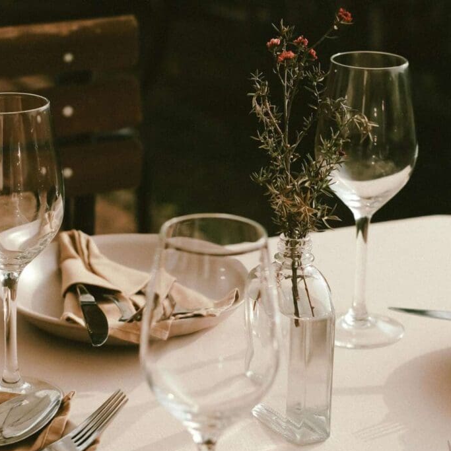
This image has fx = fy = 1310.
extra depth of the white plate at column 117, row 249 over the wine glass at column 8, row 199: 281 mm
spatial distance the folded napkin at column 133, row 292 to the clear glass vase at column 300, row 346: 215 mm
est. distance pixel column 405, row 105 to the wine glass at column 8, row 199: 330 mm
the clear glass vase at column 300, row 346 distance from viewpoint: 912 mm
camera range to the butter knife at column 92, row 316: 1022 mm
